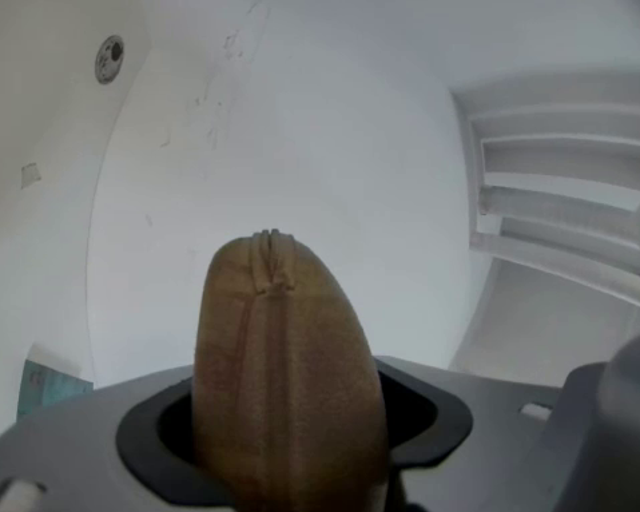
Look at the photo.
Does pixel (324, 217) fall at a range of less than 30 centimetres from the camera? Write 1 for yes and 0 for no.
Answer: 0
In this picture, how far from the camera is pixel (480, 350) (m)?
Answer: 1.557 metres
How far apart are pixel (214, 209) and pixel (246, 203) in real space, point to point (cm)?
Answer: 5.9 centimetres
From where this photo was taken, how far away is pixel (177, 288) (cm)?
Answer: 30.7 centimetres
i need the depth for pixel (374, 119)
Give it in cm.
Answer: 46.2 centimetres
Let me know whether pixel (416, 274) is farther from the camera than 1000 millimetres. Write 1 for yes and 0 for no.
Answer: 0
